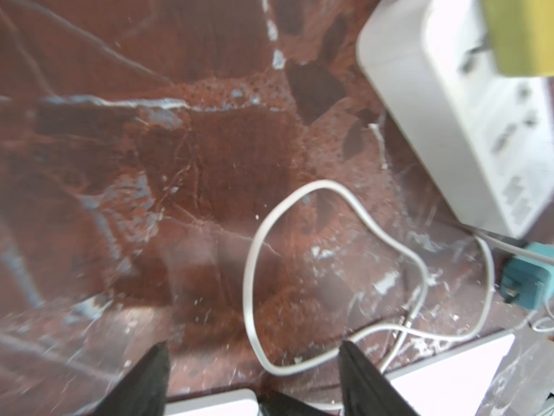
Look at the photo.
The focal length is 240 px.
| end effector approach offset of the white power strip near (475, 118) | 5 cm |
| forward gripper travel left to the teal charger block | 10 cm |
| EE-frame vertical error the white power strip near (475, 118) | up 8 cm |
